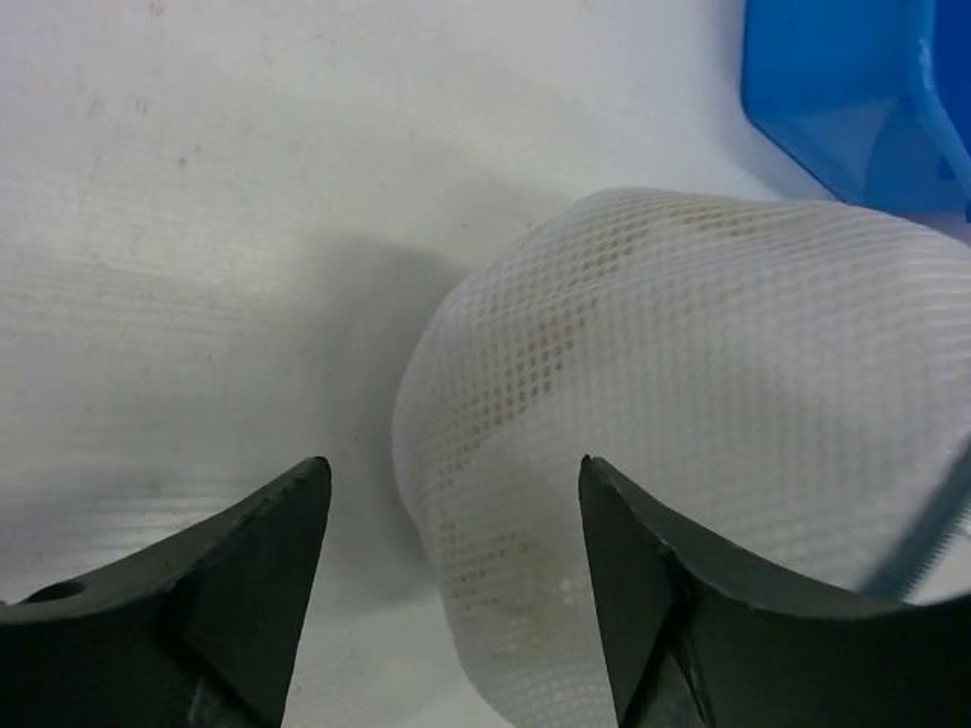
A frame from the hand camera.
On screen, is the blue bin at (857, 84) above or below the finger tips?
above
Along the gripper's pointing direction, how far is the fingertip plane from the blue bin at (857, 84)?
323 millimeters
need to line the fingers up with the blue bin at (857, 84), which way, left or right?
right
